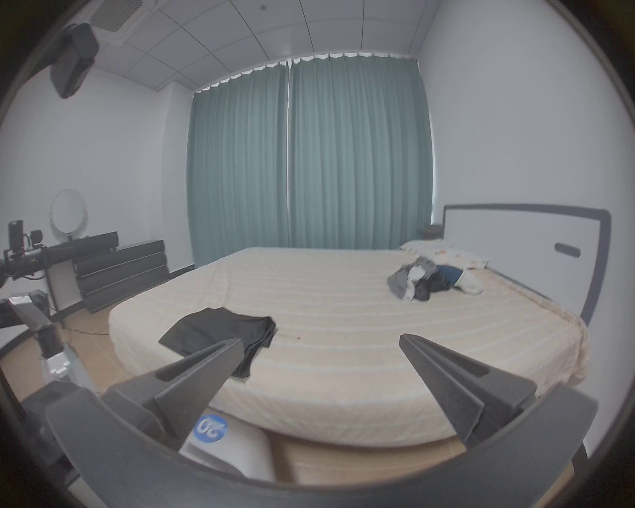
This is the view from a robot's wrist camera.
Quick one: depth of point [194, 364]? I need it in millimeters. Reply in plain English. In camera coordinates, point [194, 364] has a depth of 56 mm.
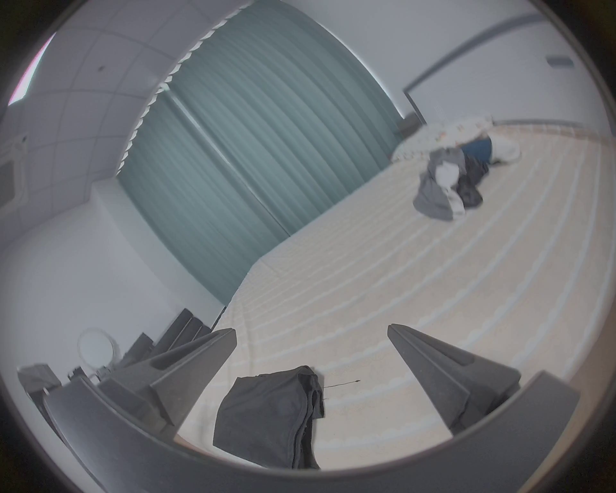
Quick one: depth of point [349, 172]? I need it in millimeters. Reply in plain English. In camera coordinates, point [349, 172] has a depth of 1546 mm.
